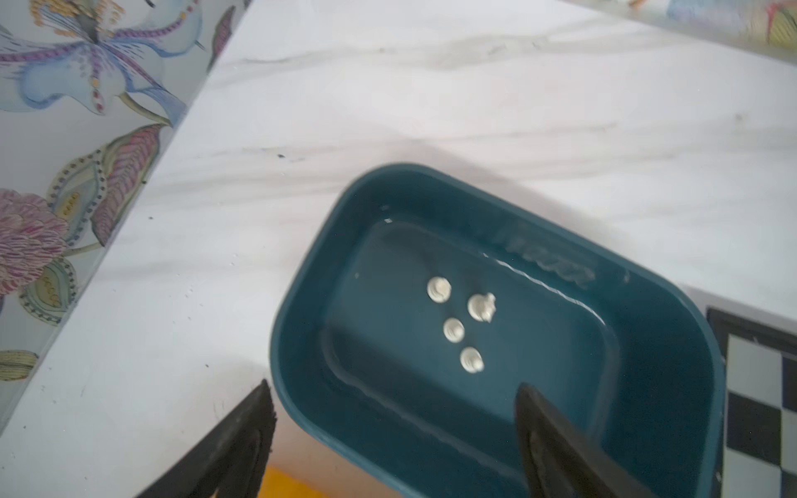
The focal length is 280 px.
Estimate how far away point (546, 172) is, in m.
0.256
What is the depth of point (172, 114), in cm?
32.1
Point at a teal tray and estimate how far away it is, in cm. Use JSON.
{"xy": [596, 333], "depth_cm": 22.5}
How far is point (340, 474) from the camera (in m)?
0.206
